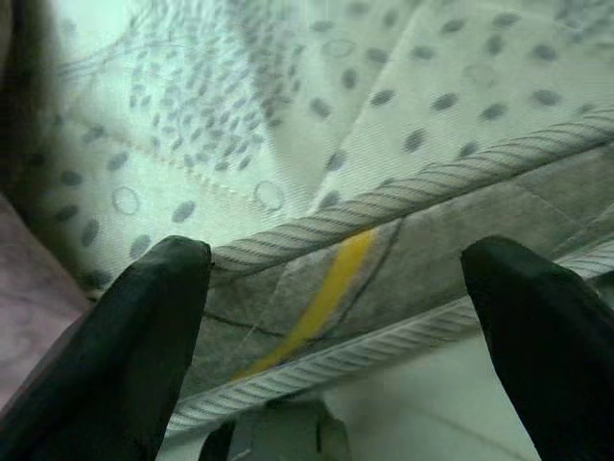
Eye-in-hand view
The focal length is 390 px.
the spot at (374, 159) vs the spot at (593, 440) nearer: The spot at (593, 440).
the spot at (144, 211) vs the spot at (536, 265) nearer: The spot at (536, 265).
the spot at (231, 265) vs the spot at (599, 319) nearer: The spot at (599, 319).
